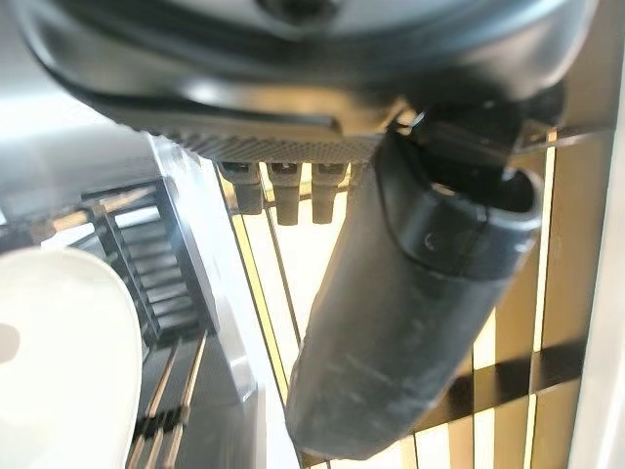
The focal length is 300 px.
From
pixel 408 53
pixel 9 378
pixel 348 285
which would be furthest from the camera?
pixel 9 378

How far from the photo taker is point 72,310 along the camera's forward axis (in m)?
0.198

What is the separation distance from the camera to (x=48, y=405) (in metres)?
0.191

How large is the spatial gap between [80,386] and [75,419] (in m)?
0.022

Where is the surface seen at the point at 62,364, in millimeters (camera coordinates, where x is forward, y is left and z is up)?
(202, 180, -81)

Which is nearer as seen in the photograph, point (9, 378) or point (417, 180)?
point (417, 180)

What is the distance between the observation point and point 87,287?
0.661ft

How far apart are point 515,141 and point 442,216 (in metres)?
0.019

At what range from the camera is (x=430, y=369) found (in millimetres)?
65

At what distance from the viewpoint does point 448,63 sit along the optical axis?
0.043 metres

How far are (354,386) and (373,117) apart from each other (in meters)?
0.059

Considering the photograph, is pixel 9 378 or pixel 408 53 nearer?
pixel 408 53

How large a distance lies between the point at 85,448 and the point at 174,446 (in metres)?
0.074

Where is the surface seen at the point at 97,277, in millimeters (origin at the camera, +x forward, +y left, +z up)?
(204, 158, -21)

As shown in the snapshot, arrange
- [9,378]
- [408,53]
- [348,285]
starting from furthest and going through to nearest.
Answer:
[9,378]
[348,285]
[408,53]

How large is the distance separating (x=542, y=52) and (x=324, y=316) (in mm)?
62

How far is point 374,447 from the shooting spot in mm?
81

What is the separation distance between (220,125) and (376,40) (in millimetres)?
31

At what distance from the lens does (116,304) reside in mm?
226

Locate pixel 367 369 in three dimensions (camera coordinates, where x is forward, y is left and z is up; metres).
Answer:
(0.067, -0.009, -0.028)

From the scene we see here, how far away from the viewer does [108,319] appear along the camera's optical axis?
0.225 metres

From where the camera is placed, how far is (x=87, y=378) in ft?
0.717
